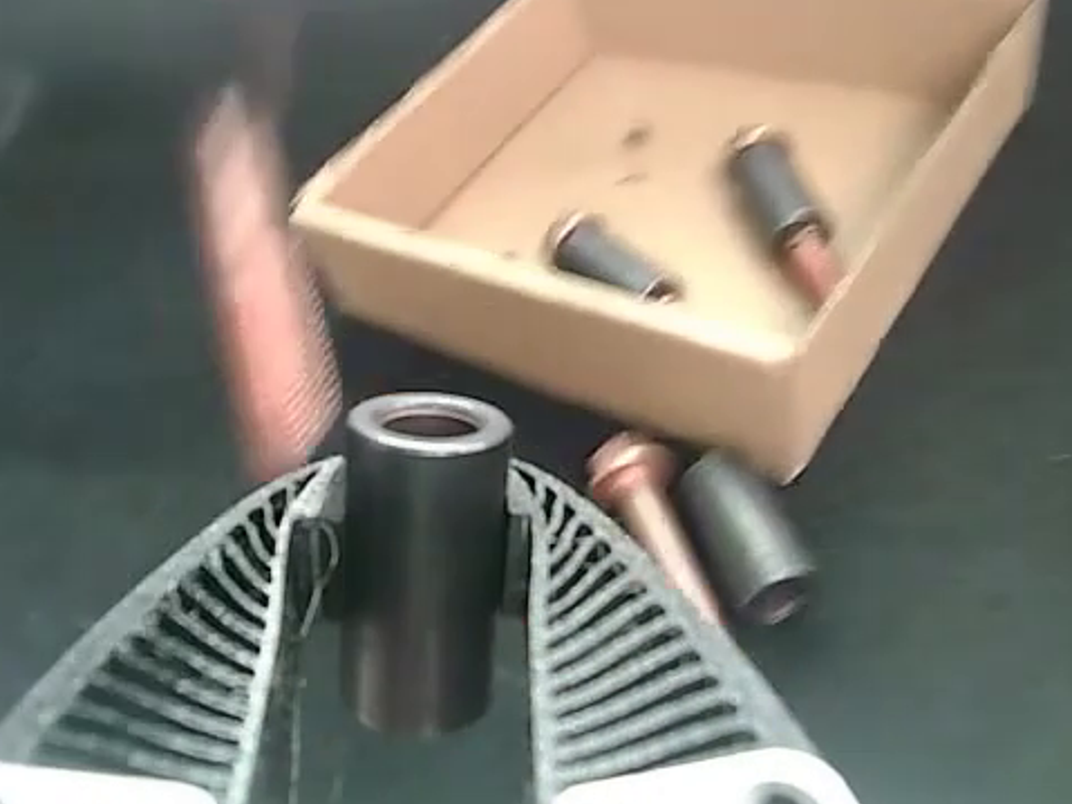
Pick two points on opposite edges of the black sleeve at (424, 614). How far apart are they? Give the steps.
Actual size ≈ 4.1 cm
Opposite edges: (413, 738), (446, 395)
Size in pixels = √((446 - 413)² + (738 - 395)²) = 345 px
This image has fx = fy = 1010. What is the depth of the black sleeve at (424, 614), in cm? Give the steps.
Depth = focal length · actual size / size in pixels = 1010 · 4.1 / 345 = 12.0 cm
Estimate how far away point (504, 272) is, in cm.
24.5
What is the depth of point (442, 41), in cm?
43.0
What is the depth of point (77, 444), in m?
0.32
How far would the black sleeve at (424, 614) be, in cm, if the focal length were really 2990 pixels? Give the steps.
Depth = focal length · actual size / size in pixels = 2990 · 4.1 / 345 = 35.5 cm
